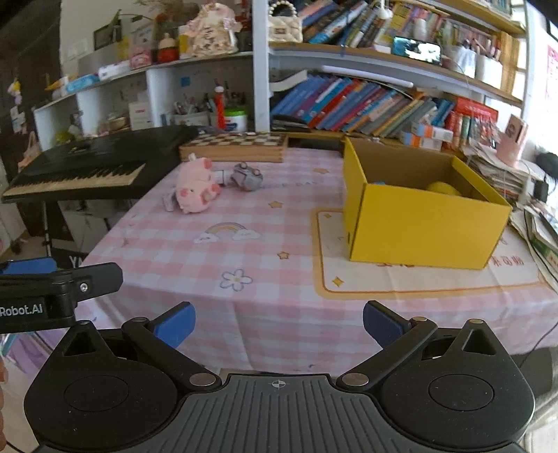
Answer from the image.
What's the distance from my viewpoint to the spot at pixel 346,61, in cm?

70.6 centimeters

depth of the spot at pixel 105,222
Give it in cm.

107.1 centimeters

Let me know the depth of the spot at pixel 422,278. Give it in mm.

319 millimeters

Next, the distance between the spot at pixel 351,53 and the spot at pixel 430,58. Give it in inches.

9.9 inches

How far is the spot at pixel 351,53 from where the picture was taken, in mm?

587 millimeters

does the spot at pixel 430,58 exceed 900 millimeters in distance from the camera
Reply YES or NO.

NO

